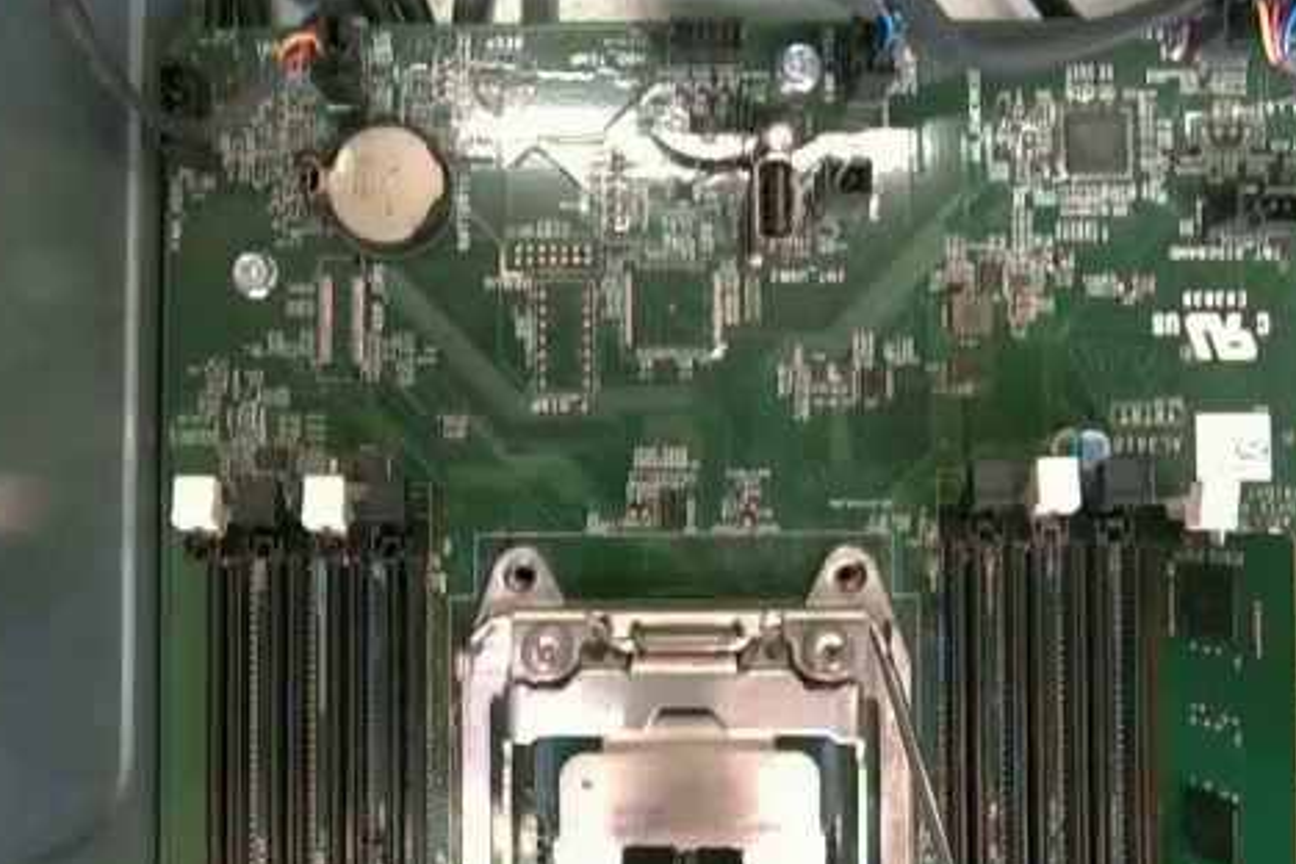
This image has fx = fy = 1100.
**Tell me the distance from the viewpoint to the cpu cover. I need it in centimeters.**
18.1 cm

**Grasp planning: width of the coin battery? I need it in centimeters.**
2.0 cm

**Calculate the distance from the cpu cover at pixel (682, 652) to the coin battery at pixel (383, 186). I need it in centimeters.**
9.2 cm

